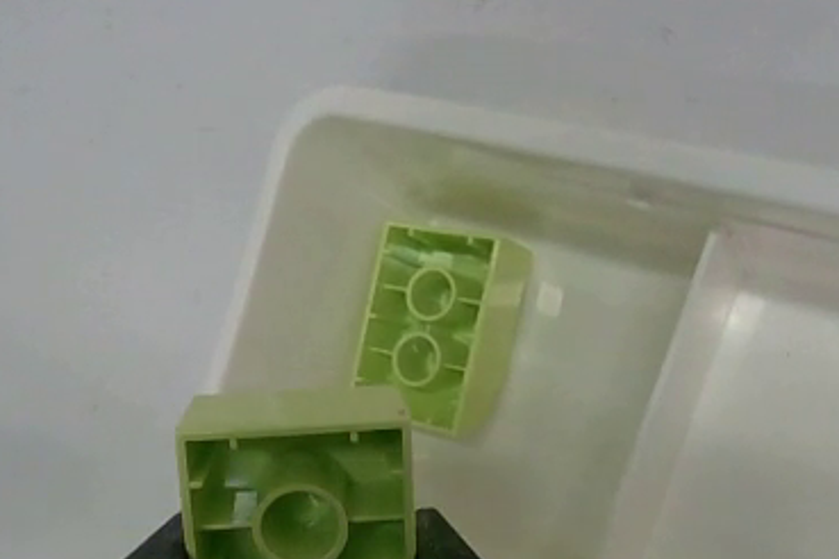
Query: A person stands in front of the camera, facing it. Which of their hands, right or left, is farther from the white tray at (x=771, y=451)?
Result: Right.
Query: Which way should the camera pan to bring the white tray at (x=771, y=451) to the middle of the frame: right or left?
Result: Right.
